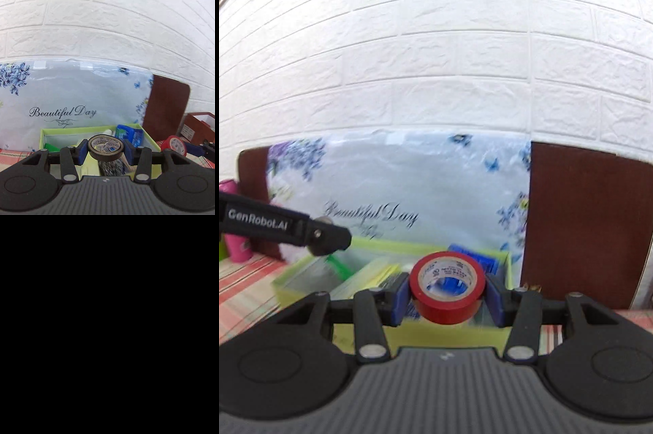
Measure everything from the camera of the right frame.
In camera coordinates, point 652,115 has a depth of 24.8 centimeters.
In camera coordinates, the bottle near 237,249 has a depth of 46.3 centimeters.
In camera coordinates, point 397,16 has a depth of 30.8 centimeters.
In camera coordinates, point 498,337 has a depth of 19.6 centimeters.
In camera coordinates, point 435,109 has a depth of 34.0 centimeters.
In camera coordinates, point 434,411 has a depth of 3.8 centimeters.
